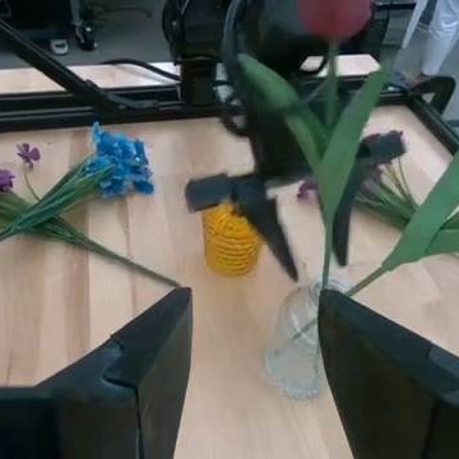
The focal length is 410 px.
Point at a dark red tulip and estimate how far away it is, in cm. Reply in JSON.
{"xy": [334, 18], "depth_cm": 24.9}
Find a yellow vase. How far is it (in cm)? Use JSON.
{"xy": [230, 233], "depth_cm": 39.3}
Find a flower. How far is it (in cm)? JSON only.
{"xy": [28, 153], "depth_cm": 53.2}
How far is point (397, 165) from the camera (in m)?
0.591
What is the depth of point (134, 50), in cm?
253.9
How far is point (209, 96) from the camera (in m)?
0.628
